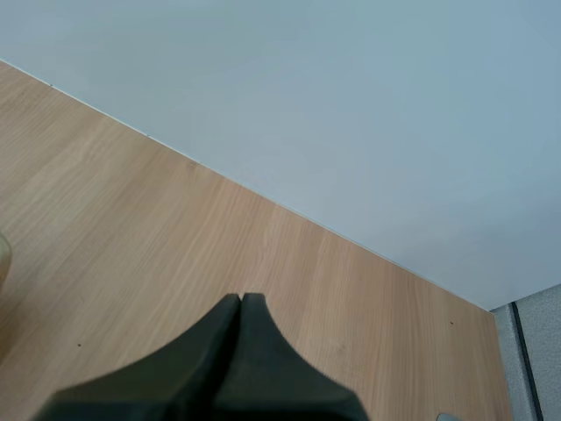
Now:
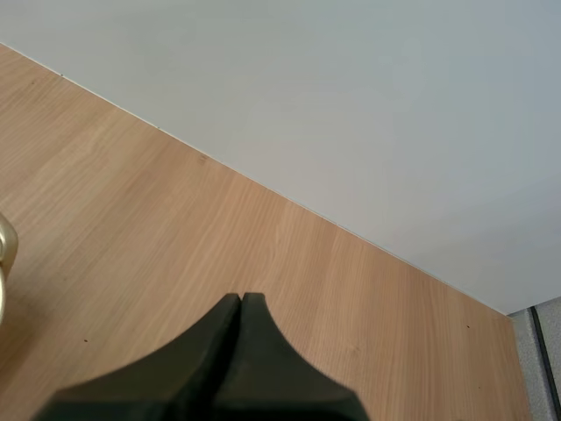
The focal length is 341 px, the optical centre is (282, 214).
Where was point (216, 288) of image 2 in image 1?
[206, 292]
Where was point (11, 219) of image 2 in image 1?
[4, 229]
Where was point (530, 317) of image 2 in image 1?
[511, 312]
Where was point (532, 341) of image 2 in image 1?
[512, 335]
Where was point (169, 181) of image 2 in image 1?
[159, 188]
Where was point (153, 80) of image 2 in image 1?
[142, 89]
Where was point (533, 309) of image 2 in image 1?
[513, 304]
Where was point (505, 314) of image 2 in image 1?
[487, 310]
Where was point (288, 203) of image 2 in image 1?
[276, 206]
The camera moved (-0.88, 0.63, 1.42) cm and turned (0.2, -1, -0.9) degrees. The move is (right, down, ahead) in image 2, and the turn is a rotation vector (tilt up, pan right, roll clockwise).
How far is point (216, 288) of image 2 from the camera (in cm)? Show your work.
In image 1: (206, 292)
Lens distortion: small
Corrected for the turn = (206, 292) rotated by (-0.2, 1, 0.9) degrees = (211, 292)
Parallax in x = 211 - 216 = -5 px, too small to triangulate
Depth by eye ≈ 37.3 cm
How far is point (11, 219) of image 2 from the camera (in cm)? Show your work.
In image 1: (4, 229)
Lens distortion: small
Corrected for the turn = (4, 229) rotated by (-0.2, 1, 0.9) degrees = (14, 226)
Parallax in y = 226 - 219 = 7 px, too small to triangulate
Depth by eye ≈ 32.7 cm
